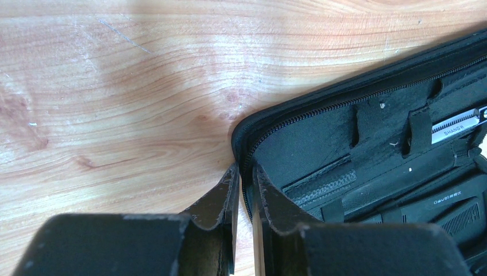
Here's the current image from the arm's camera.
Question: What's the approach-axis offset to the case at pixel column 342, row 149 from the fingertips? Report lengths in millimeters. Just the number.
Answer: 21

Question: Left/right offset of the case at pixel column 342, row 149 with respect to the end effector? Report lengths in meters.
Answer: 0.065 to the right

